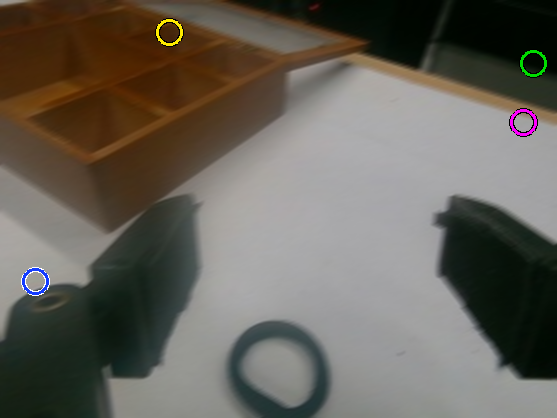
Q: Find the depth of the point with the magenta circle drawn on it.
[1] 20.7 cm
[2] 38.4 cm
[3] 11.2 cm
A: [2]
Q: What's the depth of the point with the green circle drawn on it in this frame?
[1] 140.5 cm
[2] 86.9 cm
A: [1]
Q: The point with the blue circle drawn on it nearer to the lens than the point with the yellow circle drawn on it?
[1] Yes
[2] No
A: [1]
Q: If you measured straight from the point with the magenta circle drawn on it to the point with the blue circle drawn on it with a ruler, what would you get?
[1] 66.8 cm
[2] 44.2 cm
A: [2]
